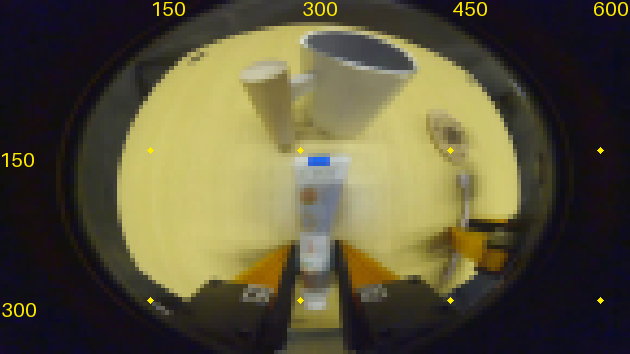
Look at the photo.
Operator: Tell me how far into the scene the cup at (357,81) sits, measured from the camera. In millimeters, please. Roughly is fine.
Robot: 69 millimeters or so.
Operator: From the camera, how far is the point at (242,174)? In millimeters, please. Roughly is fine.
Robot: I'd say 159 millimeters.
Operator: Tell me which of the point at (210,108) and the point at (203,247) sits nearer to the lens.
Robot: The point at (203,247) is nearer.
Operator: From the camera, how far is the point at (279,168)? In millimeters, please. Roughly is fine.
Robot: That's 160 millimeters.
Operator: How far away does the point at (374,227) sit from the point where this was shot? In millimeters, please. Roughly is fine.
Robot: Approximately 156 millimeters.
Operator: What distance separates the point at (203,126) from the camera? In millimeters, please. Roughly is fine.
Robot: Depth: 168 millimeters.
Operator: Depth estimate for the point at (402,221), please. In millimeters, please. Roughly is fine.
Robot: 156 millimeters, roughly.
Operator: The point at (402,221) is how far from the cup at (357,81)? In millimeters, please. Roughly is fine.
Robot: About 165 millimeters.
